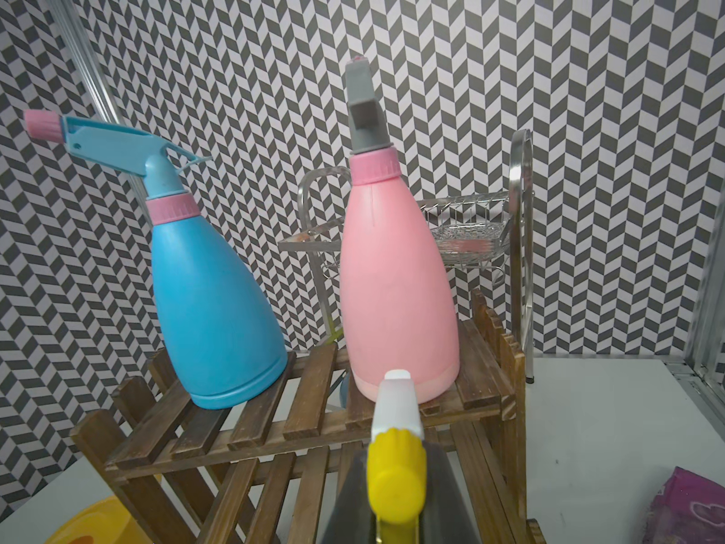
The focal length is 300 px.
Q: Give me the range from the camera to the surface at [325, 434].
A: 195 mm
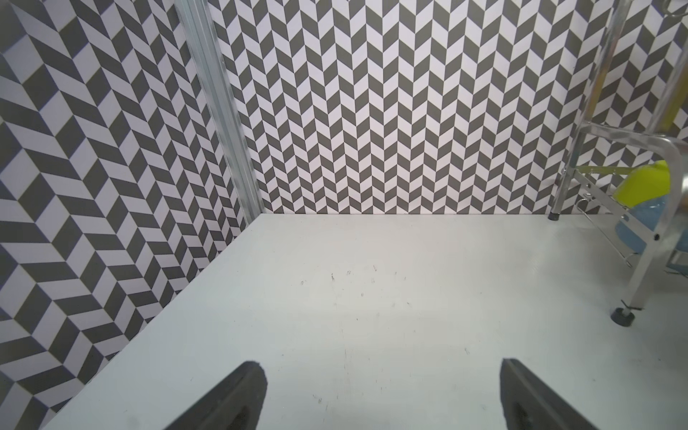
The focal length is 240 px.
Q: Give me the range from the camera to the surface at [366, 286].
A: 316 mm
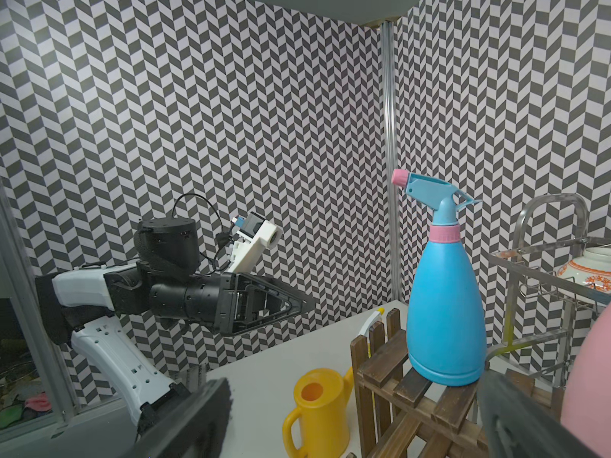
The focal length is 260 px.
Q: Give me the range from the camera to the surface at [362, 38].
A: 835 mm
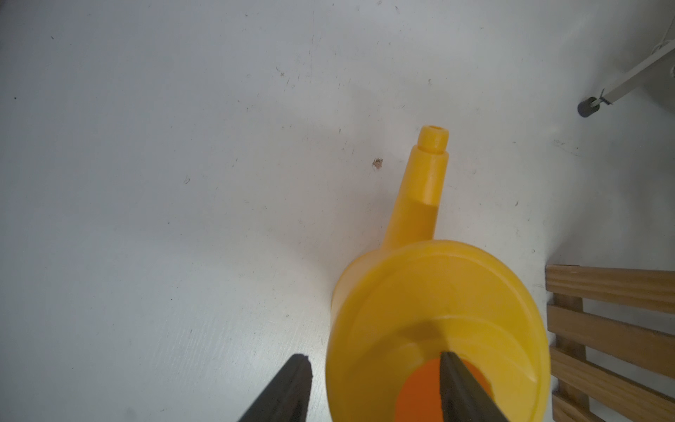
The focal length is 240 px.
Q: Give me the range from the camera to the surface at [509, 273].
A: 100 mm
